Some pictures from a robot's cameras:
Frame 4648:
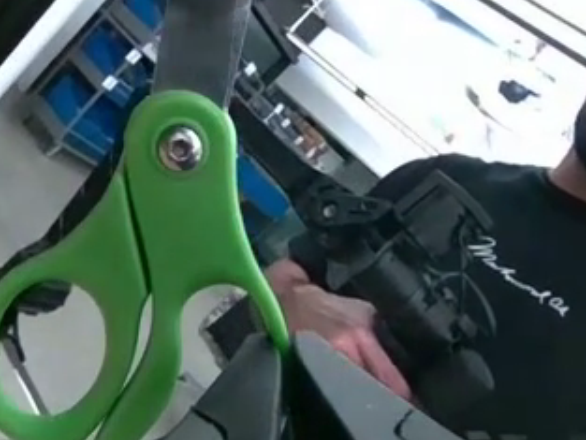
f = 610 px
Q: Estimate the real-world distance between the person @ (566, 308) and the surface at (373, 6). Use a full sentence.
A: Measured point to point, the person @ (566, 308) and the surface at (373, 6) are 13.4 feet apart.
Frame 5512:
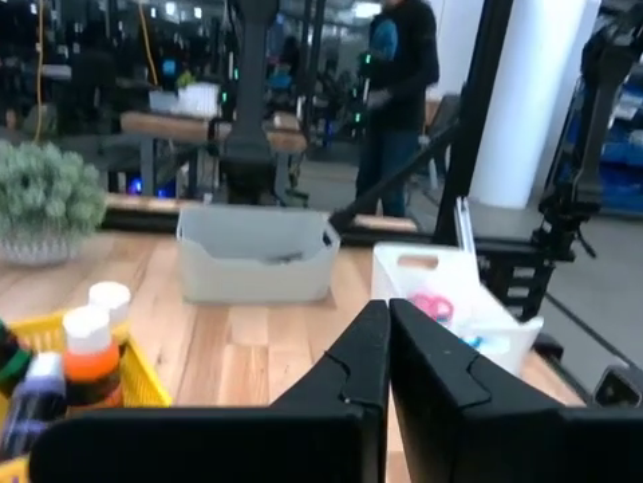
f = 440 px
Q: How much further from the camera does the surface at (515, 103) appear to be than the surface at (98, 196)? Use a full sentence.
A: The surface at (515, 103) sits deeper in the scene than the surface at (98, 196), by 11.0 feet.
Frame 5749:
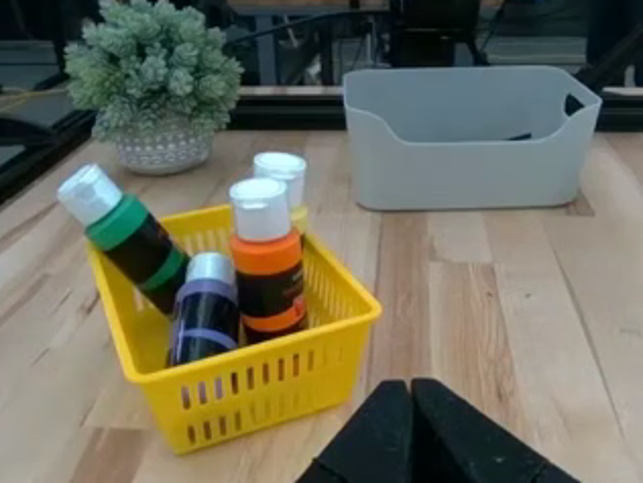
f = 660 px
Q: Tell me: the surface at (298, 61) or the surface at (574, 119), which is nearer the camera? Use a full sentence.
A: Measured from the camera, the closer of the surface at (298, 61) and the surface at (574, 119) is the surface at (574, 119).
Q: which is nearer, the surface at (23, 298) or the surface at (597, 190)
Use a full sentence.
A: Between the surface at (23, 298) and the surface at (597, 190), the one more in the foreground is the surface at (23, 298).
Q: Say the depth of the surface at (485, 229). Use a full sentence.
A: Along the camera's viewing axis, the surface at (485, 229) is 1.6 feet out.
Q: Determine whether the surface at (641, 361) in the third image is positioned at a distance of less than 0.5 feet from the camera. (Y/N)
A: N
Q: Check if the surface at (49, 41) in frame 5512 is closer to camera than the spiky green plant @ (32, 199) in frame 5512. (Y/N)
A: N
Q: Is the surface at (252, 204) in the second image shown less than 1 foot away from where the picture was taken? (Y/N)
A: N
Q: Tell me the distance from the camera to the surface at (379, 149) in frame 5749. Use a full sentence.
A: Looking through the camera, the surface at (379, 149) in frame 5749 is about 1.6 feet away.
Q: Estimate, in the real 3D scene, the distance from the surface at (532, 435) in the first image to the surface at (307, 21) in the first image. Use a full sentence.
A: The distance from the surface at (532, 435) in the first image to the surface at (307, 21) in the first image is 14.3 feet.
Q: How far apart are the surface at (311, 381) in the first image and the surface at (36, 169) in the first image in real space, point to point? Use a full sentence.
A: The actual distance between the surface at (311, 381) in the first image and the surface at (36, 169) in the first image is close to 15.3 feet.
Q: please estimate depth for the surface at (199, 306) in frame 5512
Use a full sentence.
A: The distance from the camera to the surface at (199, 306) in frame 5512 is 1.7 feet.
